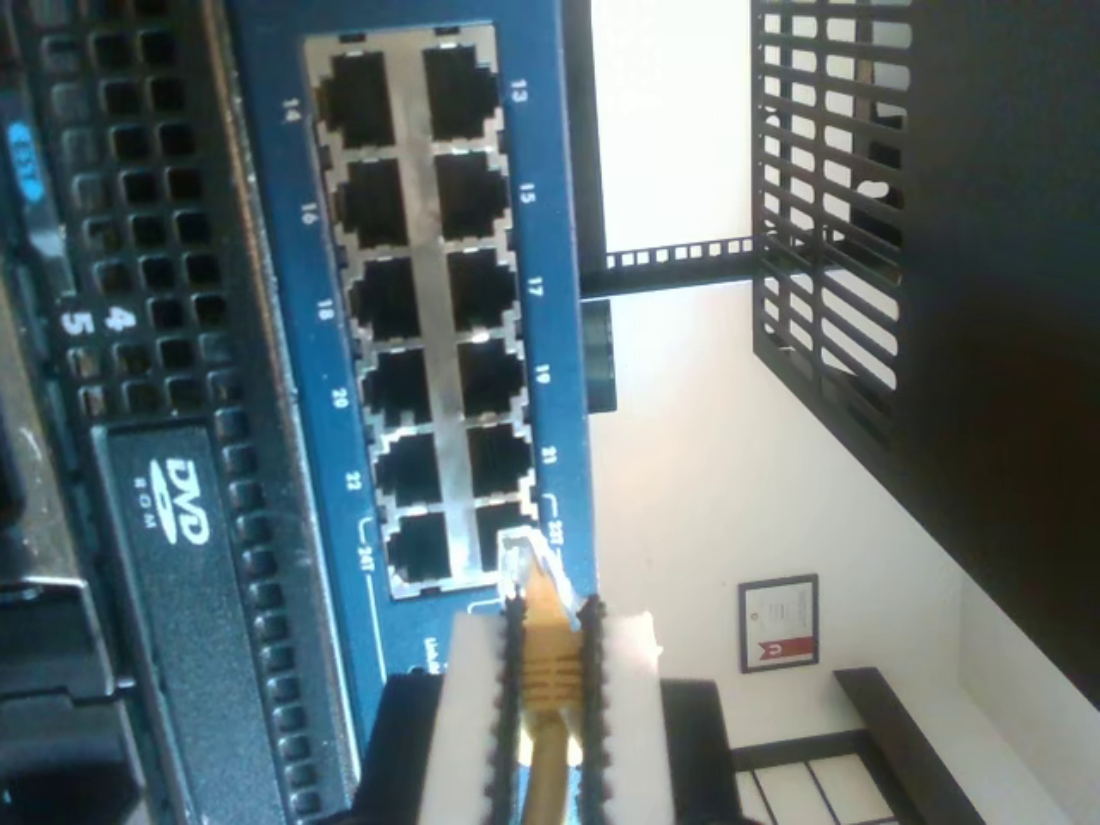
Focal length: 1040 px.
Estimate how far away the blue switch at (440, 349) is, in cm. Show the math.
True size ≈ 4.3 cm
Edges: (296, 371), (580, 328)
Apparent size = √((580 − 296)² + (371 − 328)²) = 287 px
Depth = focal length × true size / apparent size = 1040 × 4.3 / 287 = 15.6 cm
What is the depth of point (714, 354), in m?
2.985
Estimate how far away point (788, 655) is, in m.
3.730
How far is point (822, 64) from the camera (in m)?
0.457
